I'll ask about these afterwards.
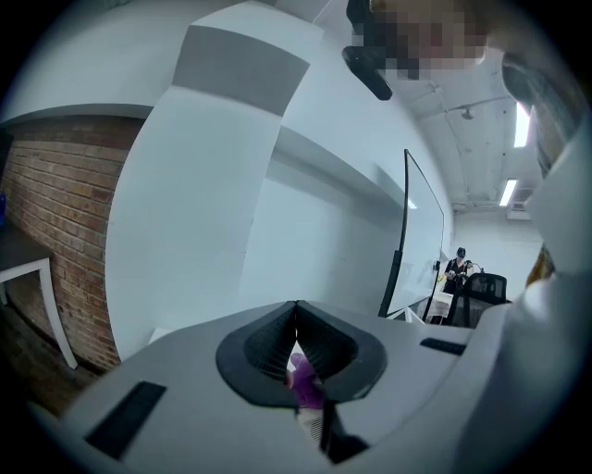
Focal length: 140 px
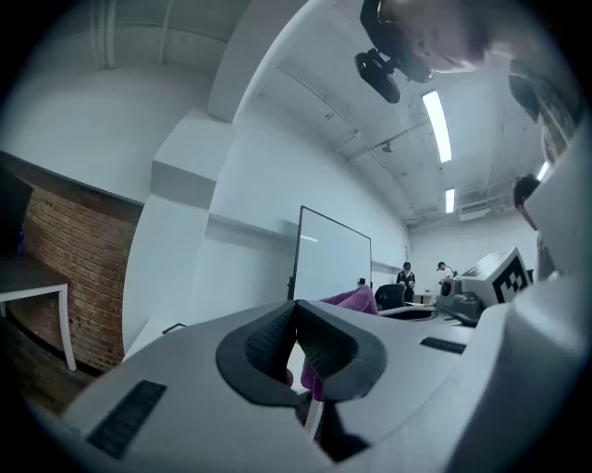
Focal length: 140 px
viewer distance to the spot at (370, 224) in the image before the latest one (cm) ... 89
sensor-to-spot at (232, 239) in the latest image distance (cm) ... 105
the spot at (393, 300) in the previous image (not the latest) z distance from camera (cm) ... 56
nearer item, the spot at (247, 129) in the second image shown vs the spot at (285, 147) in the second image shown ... spot at (247, 129) in the second image shown
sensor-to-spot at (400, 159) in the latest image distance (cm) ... 205
